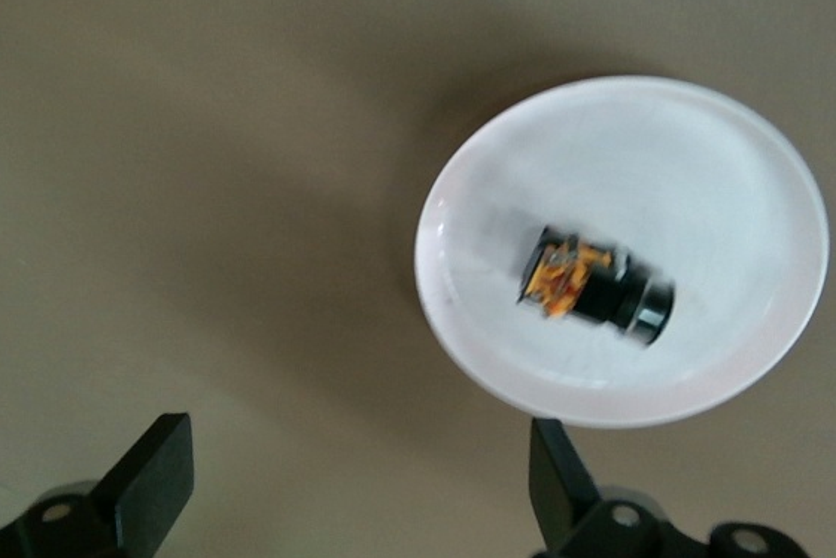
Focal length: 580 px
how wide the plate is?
That'd be about 184 mm.
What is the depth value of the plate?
It's roughly 263 mm from the lens.
